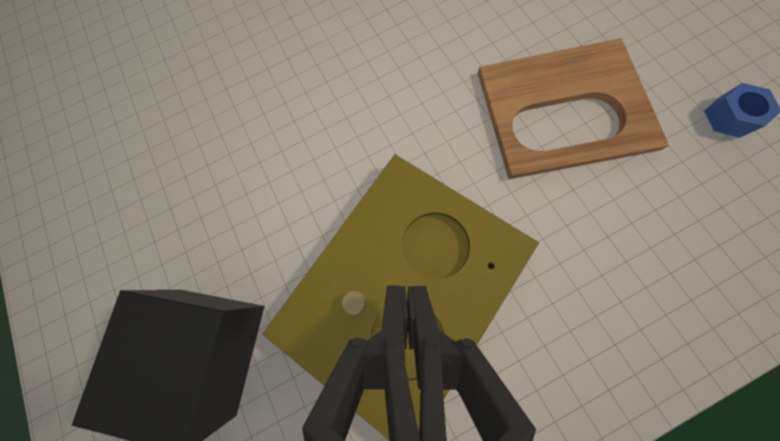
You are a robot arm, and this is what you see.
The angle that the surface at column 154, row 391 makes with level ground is 0°.
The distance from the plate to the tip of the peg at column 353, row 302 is 0.010 metres.
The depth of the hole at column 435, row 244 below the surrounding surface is 0.007 metres.
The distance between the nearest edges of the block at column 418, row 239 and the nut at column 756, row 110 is 0.175 metres.
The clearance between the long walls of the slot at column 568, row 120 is 0.041 metres.
